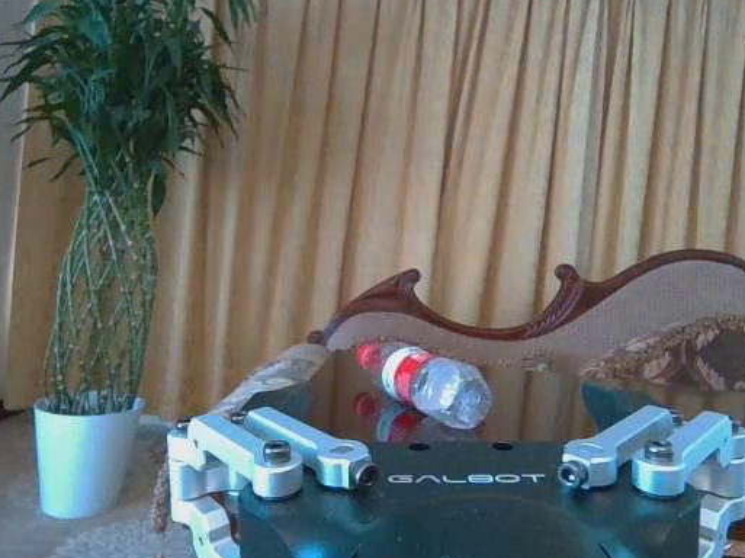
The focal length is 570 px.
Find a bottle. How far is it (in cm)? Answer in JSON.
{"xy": [448, 390], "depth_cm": 57.1}
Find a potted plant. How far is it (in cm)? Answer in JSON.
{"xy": [115, 57], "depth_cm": 175.5}
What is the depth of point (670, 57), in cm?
261.4
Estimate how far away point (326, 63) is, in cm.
256.7
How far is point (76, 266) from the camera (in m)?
1.862
